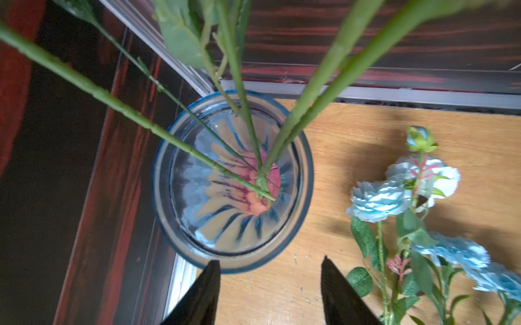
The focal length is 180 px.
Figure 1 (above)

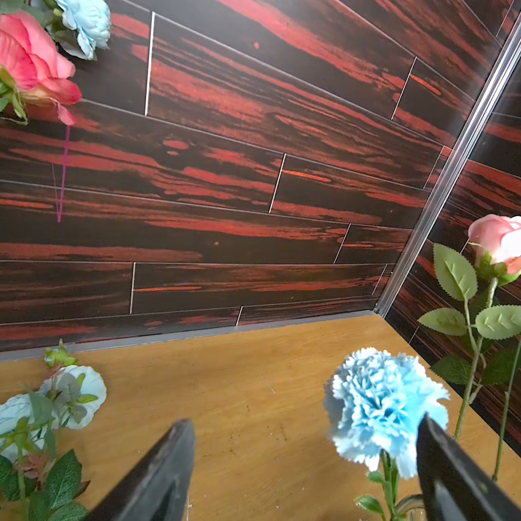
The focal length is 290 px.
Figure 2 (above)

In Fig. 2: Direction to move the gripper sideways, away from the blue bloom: right.
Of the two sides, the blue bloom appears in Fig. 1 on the right.
